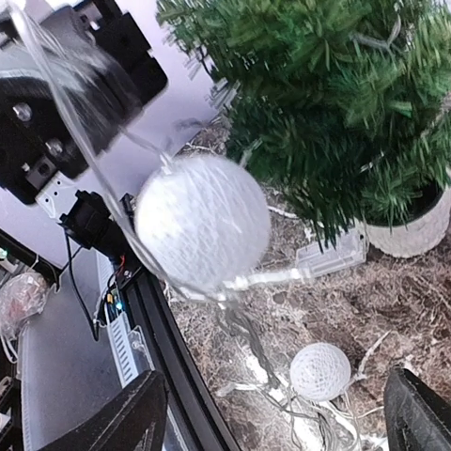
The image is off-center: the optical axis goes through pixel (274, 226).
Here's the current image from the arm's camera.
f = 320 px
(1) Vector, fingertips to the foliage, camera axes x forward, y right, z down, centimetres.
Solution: (3.4, 2.9, -11.3)
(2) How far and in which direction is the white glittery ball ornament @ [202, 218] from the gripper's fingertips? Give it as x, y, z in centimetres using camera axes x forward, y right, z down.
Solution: (0.7, -2.3, -5.4)
